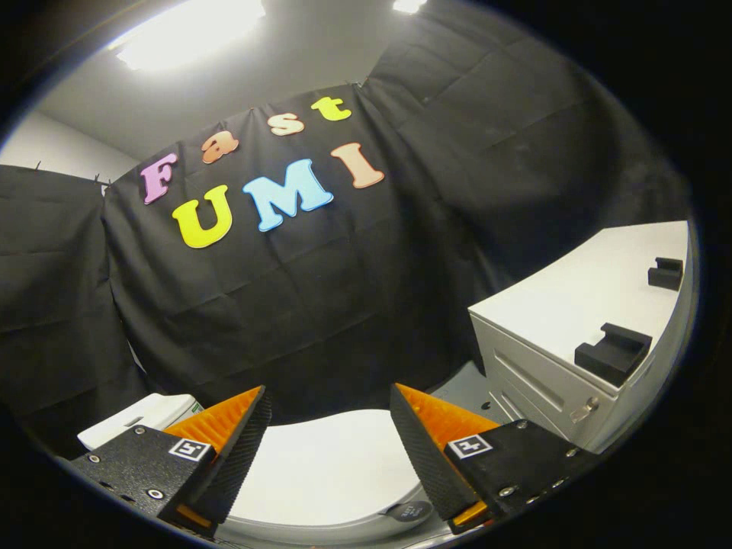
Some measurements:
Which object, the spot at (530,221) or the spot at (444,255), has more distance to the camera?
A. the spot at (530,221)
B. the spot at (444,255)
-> B
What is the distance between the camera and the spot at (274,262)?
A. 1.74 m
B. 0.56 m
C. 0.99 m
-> C
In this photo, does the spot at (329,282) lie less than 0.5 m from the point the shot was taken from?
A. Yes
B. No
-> B
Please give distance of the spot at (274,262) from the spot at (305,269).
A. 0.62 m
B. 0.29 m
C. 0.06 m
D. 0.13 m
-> D
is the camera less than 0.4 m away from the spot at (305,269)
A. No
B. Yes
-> A
